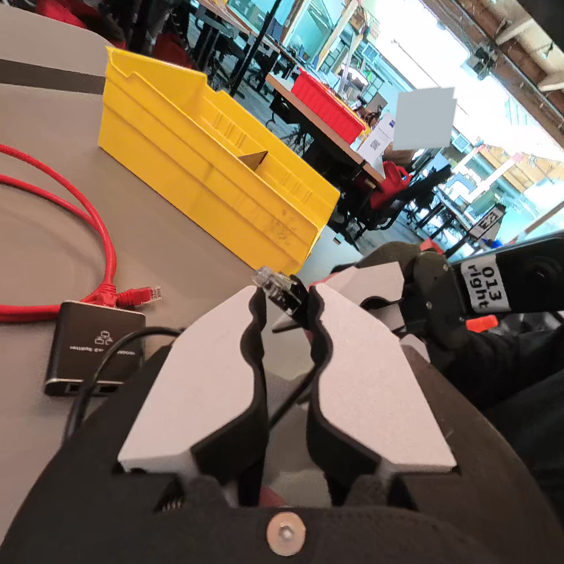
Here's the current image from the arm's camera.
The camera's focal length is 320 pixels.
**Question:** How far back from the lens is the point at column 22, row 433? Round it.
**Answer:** About 17 centimeters from the camera.

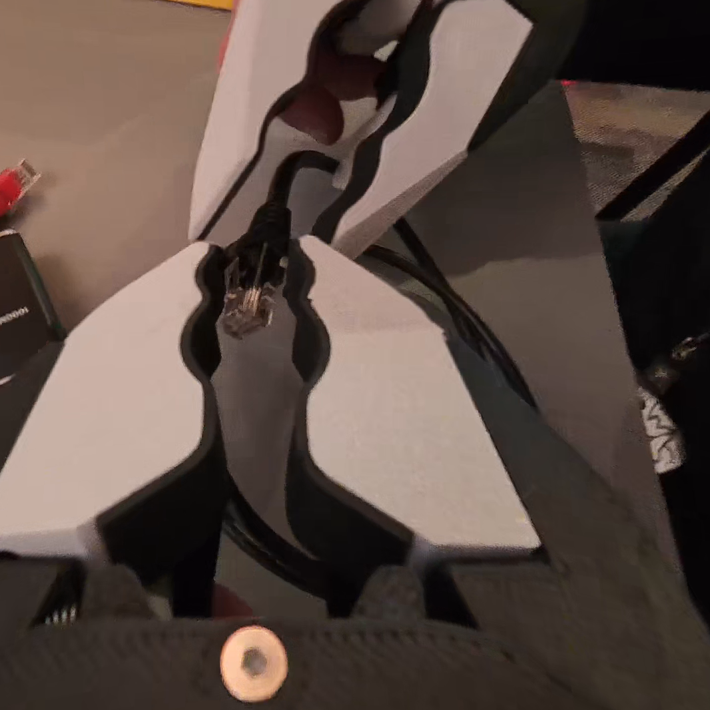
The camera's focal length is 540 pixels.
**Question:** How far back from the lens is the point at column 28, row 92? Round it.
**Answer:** About 24 centimeters from the camera.

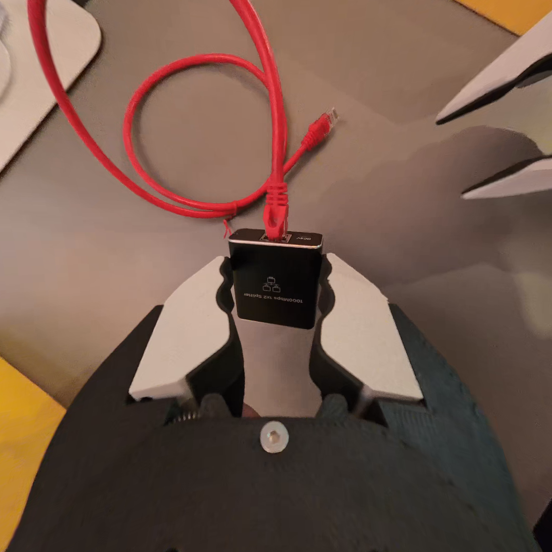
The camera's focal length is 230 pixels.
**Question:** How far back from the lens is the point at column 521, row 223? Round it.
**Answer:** About 19 centimeters from the camera.

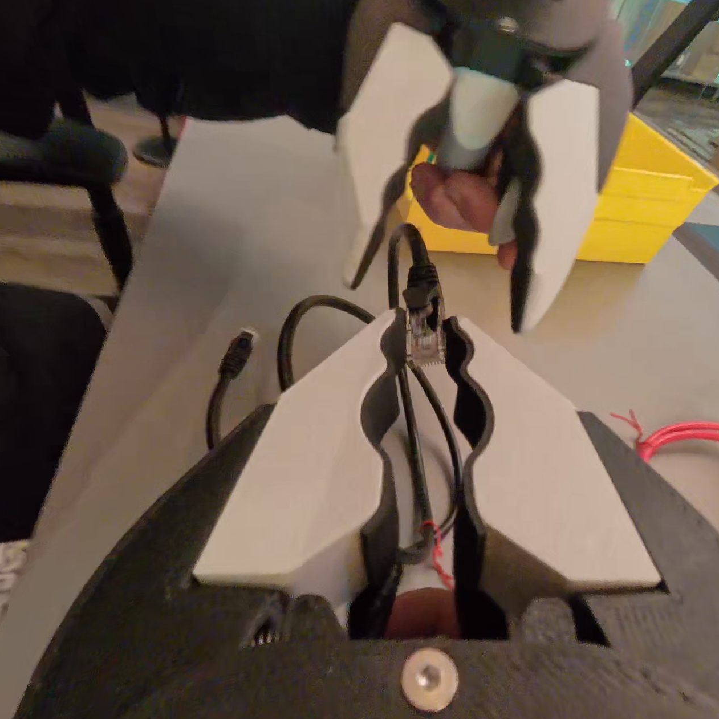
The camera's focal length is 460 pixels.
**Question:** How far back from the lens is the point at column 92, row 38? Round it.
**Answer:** About 29 centimeters from the camera.

